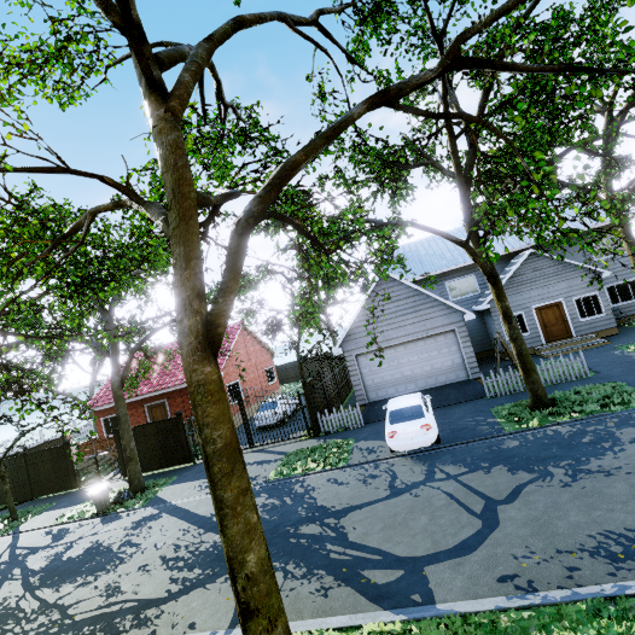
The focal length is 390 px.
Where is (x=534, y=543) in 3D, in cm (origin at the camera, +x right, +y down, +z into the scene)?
(387, 402, 708)

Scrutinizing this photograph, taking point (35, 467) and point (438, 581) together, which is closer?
point (438, 581)

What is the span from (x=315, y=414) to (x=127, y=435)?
839 cm

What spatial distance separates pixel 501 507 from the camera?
8468 millimetres

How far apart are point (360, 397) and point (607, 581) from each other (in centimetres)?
1377

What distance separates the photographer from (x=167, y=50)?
22.0 ft

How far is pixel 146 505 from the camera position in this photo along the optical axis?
15647mm

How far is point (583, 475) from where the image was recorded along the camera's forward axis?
28.9ft

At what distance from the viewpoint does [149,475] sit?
1996 cm

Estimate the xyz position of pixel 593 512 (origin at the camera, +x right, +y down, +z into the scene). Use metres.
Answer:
(5.22, 3.66, 7.45)

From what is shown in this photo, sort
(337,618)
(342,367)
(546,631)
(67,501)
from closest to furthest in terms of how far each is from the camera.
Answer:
(546,631) < (337,618) < (67,501) < (342,367)

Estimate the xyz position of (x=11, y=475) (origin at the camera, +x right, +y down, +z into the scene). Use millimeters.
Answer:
(-17017, 8691, 22159)

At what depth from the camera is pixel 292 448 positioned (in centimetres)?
1732

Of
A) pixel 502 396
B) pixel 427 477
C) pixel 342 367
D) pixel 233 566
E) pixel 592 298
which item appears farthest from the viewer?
pixel 342 367

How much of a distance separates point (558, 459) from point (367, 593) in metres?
6.00

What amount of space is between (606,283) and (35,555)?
31.1 meters

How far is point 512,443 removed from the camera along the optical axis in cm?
1158

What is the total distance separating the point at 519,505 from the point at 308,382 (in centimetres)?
1134

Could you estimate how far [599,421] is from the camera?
11.4 m

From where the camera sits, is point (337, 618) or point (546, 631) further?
point (337, 618)

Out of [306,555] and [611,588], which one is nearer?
[611,588]

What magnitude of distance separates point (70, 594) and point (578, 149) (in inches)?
571

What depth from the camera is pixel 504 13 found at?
14.7 ft
